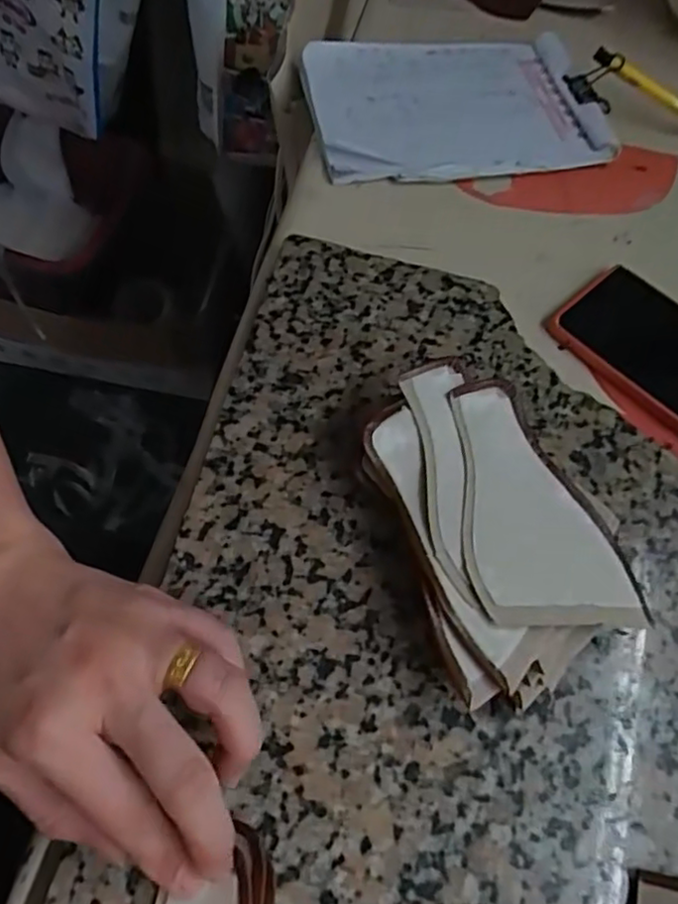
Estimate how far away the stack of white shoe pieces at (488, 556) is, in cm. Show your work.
Opposite edges: (418, 367), (555, 688)
Actual size ≈ 16.3 cm
Apparent size = sqrt((555 - 418)^2 + (688 - 367)^2) = 349 px
Focal length ≈ 650 px
Depth = focal length * actual size / apparent size = 650 * 16.3 / 349 = 30.4 cm
